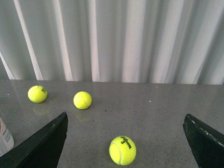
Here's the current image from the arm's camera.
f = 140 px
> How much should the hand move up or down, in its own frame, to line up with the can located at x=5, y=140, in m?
down 0.229 m
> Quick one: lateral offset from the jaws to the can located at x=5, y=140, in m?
left 0.281 m
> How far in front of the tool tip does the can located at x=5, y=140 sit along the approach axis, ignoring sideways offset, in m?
0.159 m
